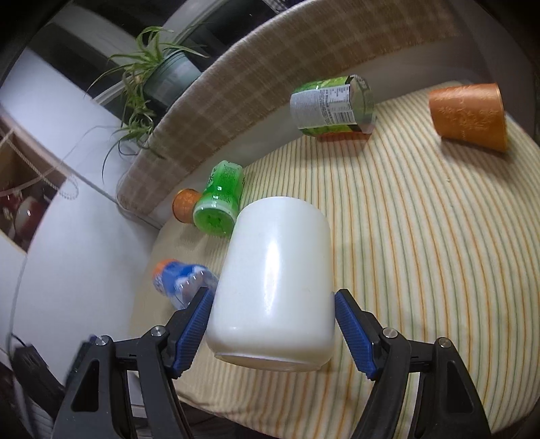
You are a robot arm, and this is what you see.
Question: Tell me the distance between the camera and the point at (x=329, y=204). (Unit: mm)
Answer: 217 millimetres.

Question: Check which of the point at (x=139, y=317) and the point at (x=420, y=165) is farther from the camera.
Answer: The point at (x=139, y=317).

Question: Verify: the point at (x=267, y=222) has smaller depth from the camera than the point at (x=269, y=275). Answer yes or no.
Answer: No.

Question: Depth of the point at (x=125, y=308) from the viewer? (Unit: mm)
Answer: 487 millimetres.

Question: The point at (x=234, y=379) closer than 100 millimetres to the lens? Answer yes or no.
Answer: No.

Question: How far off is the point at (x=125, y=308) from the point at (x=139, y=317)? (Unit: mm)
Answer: 141 millimetres.

